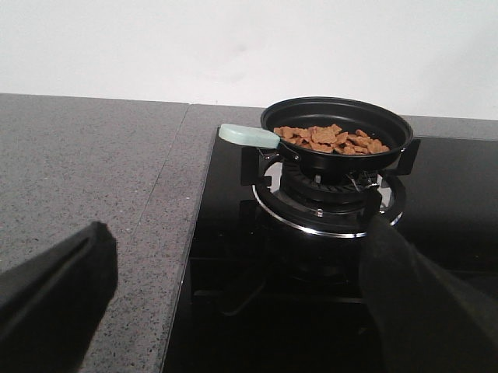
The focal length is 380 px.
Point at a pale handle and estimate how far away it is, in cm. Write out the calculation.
Position in the image: (241, 135)
Endpoints: (218, 132), (279, 141)
Span in pixels = sqrt((279 - 218)^2 + (141 - 132)^2) = 62 px
True span: about 5.8 cm
Depth = focal length * true span / span in pixels = 380 * 5.8 / 62 = 35.5 cm
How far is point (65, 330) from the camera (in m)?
0.078
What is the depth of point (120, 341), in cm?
28.7
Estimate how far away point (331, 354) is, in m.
0.281
